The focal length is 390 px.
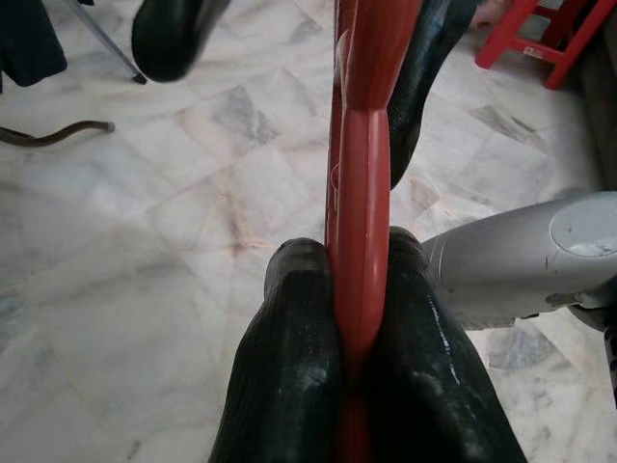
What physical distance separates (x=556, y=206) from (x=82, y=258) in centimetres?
93.0

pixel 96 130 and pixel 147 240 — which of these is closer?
pixel 147 240

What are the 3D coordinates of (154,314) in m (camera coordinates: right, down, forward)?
(-0.346, 0.182, 0.847)

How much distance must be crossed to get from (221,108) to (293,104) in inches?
8.68

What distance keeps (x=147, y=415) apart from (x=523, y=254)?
76.7 cm

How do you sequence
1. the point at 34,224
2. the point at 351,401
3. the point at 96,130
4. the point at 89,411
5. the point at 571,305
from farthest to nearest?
the point at 96,130, the point at 34,224, the point at 89,411, the point at 571,305, the point at 351,401

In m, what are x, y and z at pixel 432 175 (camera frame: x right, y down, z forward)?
(0.356, -0.169, 1.175)

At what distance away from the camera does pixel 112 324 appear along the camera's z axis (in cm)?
83.0

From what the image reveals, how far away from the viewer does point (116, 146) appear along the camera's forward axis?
1052 millimetres

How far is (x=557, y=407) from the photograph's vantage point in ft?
2.845

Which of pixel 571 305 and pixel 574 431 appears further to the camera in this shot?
pixel 574 431

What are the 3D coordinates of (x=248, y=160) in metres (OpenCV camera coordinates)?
(-0.181, -0.196, 1.083)

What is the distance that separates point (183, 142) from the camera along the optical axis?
108.8 centimetres

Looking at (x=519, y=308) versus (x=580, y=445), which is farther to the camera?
(x=580, y=445)

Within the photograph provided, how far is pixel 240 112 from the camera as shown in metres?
1.172

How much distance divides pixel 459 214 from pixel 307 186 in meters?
0.442

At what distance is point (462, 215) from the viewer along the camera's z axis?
3.660ft

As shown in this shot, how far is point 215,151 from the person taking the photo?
1084mm

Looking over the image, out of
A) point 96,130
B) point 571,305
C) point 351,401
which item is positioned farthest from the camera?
point 96,130

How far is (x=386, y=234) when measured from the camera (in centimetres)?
6.4

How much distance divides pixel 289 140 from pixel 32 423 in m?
0.886

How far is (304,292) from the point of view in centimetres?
6.5

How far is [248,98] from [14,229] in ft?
2.314
